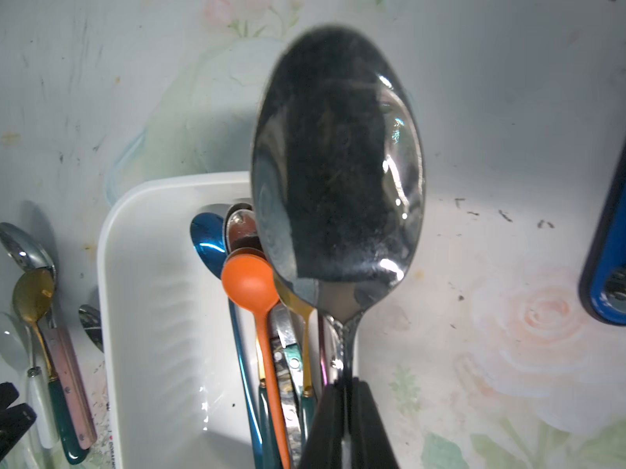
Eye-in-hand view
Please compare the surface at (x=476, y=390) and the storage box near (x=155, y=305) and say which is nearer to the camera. surface at (x=476, y=390)
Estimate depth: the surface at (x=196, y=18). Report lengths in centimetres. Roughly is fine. 23
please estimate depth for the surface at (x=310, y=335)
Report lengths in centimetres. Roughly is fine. 20
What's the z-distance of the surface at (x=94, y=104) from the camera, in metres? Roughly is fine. 0.27
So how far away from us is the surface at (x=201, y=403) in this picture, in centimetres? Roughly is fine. 25
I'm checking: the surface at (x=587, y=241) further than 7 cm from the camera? Yes
